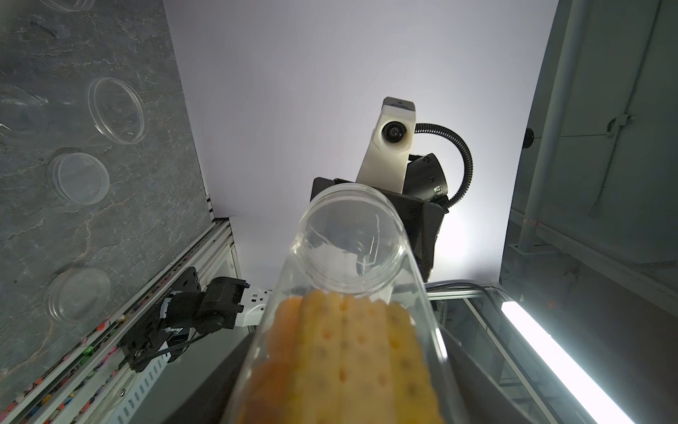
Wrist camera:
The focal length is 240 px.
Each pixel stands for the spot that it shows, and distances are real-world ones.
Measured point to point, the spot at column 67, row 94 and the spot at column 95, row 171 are 3.6 inches apart.
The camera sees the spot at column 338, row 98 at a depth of 25.0 inches.
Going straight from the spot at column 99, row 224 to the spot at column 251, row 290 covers 9.7 inches.
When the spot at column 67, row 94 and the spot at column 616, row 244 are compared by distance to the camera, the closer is the spot at column 67, row 94.
